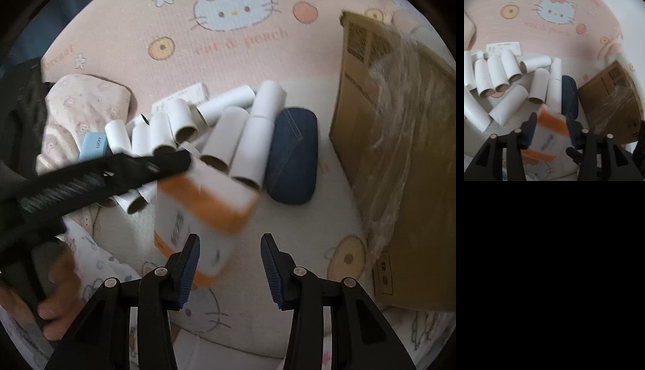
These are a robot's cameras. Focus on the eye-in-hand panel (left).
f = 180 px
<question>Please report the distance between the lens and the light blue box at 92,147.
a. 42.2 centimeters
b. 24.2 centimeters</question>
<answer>b.</answer>
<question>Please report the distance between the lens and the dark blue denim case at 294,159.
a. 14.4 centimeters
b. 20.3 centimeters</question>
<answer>b.</answer>
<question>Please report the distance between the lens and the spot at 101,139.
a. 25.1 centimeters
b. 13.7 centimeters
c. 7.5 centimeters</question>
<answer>a.</answer>
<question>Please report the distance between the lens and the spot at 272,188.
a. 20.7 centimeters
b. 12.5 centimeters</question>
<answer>a.</answer>
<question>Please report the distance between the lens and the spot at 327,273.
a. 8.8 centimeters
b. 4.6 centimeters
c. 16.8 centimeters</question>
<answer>c.</answer>
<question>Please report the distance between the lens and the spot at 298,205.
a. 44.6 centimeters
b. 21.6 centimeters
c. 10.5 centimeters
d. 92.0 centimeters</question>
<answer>b.</answer>
